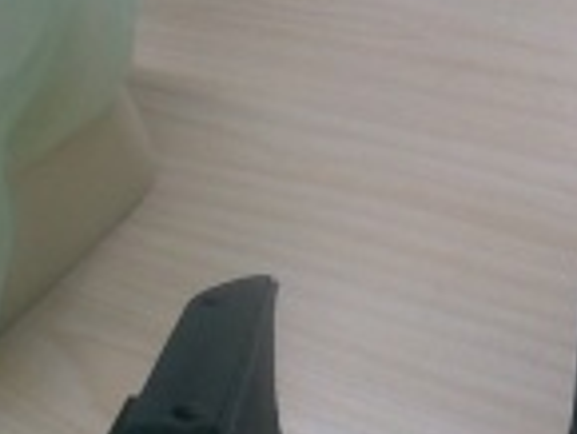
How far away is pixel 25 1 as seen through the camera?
0.236 m

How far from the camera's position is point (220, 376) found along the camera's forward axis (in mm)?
82

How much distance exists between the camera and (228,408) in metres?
0.076

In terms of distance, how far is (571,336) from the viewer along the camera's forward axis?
0.794ft

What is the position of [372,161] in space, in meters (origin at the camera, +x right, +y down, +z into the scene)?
(0.030, -0.019, 0.308)

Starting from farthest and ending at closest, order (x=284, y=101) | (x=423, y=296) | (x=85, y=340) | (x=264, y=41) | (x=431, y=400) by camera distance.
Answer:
(x=264, y=41)
(x=284, y=101)
(x=85, y=340)
(x=423, y=296)
(x=431, y=400)

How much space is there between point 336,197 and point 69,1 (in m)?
0.106

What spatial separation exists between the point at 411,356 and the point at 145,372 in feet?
0.278

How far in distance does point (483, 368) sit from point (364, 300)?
0.045 metres

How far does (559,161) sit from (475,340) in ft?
0.245

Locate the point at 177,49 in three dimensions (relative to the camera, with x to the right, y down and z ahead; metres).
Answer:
(-0.047, -0.071, 0.381)

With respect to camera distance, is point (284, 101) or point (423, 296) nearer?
point (423, 296)

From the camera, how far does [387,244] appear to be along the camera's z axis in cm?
28.2

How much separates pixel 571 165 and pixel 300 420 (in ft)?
0.403

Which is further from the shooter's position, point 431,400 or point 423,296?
point 423,296

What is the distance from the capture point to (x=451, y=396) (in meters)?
0.240

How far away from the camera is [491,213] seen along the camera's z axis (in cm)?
27.8

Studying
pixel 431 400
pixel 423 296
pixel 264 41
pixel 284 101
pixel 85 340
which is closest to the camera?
pixel 431 400

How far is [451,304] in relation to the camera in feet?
0.852

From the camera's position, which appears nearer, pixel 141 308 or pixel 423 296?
pixel 423 296

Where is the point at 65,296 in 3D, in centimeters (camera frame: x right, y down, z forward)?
(-7.6, 2.8, 30.4)

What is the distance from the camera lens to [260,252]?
0.964 ft

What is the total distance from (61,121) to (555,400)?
171 mm
